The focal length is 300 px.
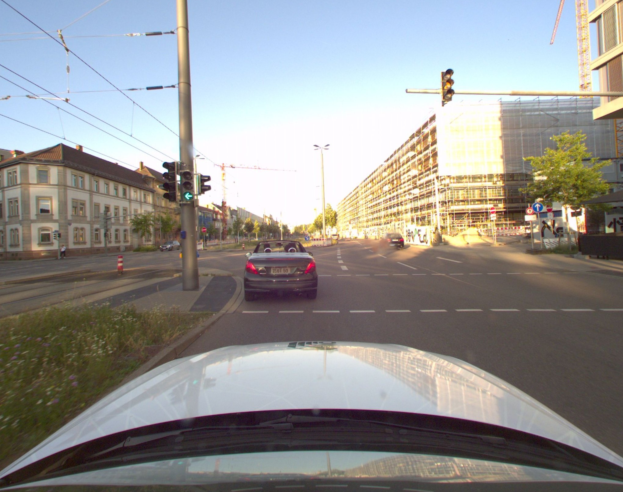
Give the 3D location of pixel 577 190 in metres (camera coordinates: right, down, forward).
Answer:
(15.56, -3.21, 17.25)

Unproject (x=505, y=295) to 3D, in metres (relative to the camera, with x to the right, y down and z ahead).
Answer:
(4.70, 1.16, 7.28)

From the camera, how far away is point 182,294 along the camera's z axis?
303 inches

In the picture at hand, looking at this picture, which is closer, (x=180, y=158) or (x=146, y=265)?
(x=180, y=158)

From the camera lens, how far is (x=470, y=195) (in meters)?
47.1

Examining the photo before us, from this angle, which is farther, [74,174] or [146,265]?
[74,174]

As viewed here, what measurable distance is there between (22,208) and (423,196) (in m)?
61.5

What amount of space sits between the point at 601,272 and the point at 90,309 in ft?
49.5

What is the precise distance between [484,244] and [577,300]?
74.5 feet

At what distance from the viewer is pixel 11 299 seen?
7.90 m

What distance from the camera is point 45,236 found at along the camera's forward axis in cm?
3716

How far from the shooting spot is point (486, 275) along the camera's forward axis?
10691 millimetres

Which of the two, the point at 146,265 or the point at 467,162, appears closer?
the point at 146,265

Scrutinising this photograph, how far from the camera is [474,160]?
46882 mm

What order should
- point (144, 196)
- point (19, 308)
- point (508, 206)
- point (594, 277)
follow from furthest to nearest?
point (144, 196) → point (508, 206) → point (594, 277) → point (19, 308)

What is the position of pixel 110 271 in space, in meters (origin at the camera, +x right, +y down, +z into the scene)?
(-10.54, 1.29, 15.46)

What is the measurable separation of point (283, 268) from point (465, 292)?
15.5ft

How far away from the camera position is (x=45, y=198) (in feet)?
121

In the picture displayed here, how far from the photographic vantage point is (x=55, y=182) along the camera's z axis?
122 ft

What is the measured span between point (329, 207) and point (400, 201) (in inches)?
1231

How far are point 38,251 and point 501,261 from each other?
4879 centimetres

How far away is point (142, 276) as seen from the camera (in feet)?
39.4

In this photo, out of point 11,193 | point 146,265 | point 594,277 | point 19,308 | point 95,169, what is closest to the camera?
point 19,308
